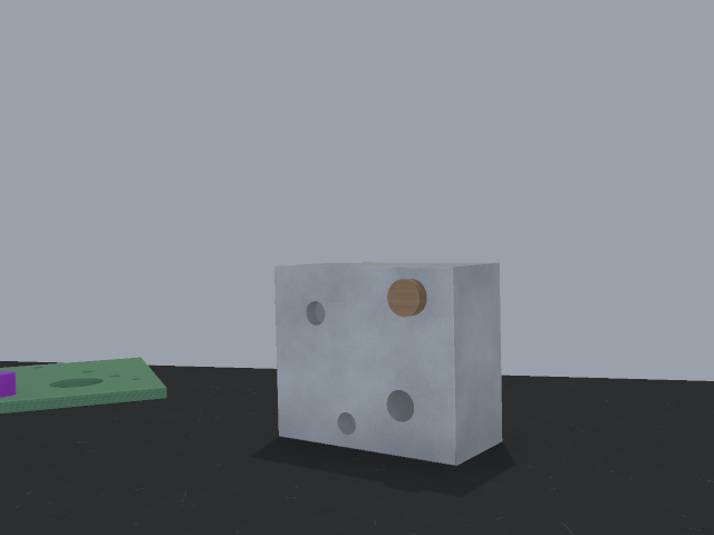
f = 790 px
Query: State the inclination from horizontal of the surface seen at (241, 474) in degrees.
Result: About 0°.
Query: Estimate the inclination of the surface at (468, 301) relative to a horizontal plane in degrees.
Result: About 90°.
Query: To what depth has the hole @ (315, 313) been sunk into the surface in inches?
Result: About 0.3 inches.
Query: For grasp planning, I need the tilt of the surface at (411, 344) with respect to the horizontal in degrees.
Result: About 90°.
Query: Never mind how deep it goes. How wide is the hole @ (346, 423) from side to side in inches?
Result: About 0.5 inches.
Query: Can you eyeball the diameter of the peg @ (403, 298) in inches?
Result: About 0.8 inches.
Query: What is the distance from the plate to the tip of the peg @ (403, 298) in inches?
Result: About 0.3 inches.
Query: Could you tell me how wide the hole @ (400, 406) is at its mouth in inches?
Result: About 0.7 inches.
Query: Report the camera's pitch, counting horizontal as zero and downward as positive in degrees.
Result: About 2°.
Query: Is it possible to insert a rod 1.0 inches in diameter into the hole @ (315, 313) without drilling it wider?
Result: No.
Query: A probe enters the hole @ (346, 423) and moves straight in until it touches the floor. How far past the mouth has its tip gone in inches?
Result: About 0.6 inches.
